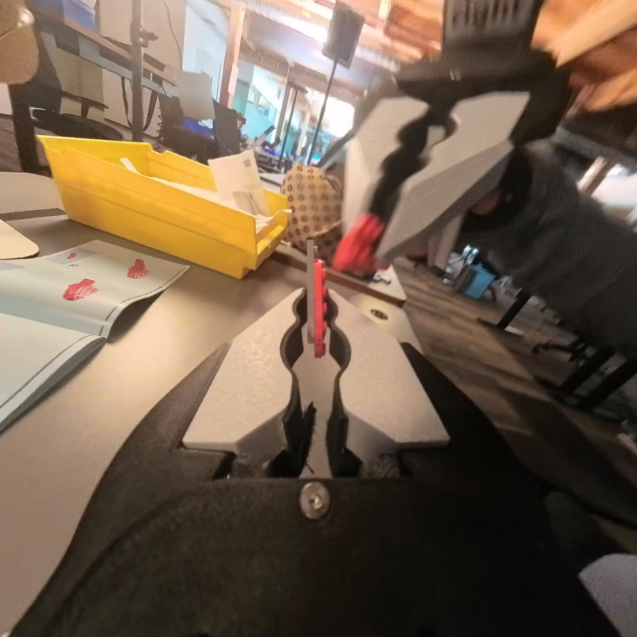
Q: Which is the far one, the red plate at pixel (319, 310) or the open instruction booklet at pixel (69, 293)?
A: the open instruction booklet
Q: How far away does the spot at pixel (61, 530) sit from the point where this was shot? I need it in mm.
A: around 124 millimetres
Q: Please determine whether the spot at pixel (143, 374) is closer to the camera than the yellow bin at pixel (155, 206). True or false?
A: true
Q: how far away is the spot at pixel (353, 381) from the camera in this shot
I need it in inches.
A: around 3.2 inches
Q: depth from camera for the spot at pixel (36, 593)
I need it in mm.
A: around 107 millimetres
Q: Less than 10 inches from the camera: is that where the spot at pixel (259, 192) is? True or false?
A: false
